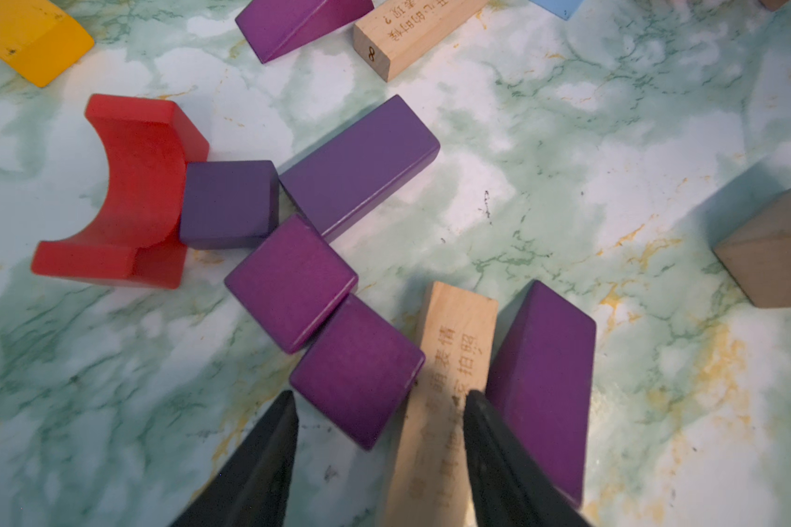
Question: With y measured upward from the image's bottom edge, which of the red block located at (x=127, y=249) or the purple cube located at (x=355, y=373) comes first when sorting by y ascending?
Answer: the purple cube

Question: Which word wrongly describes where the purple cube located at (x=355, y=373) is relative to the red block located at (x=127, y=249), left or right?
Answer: left

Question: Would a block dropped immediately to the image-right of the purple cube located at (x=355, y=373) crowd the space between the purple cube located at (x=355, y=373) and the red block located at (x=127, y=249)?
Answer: no

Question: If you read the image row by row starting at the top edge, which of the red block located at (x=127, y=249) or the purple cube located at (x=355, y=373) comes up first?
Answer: the red block

